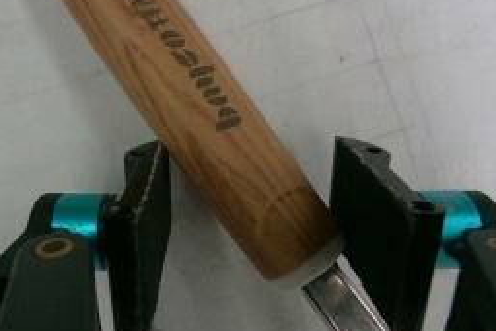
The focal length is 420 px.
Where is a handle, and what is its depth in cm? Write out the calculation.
Location: (183, 90)
Opposite edges: (145, 117), (221, 62)
Size in the image = √((221 - 145)² + (117 - 62)²) = 94 px
Physical size ≈ 1.9 cm
Distance = focal length · physical size / size in the image = 420 · 1.9 / 94 = 8.5 cm
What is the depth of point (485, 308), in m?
0.058
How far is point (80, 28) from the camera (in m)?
0.103
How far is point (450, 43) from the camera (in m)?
0.115
